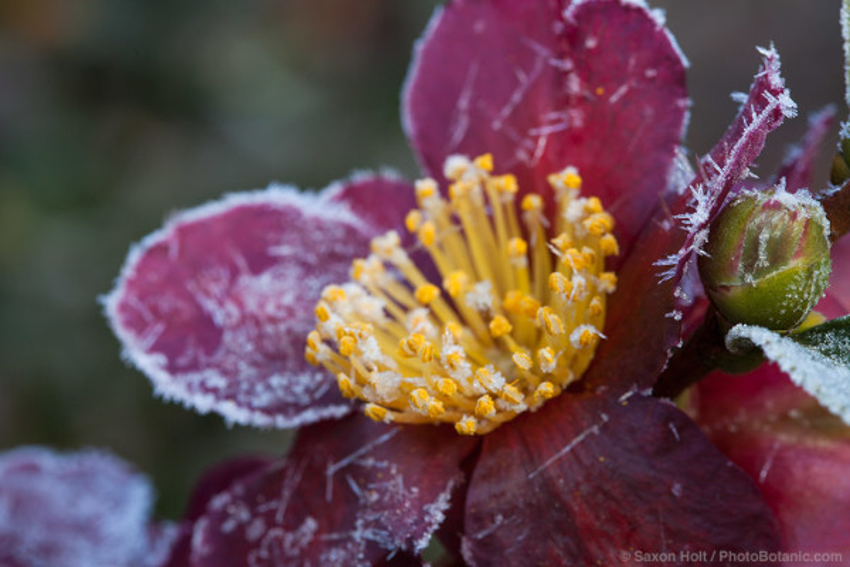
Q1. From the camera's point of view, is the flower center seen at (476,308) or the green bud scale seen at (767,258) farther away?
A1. the flower center

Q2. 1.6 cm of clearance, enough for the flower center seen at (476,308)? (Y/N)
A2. N

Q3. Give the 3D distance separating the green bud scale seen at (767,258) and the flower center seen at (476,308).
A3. approximately 31 mm

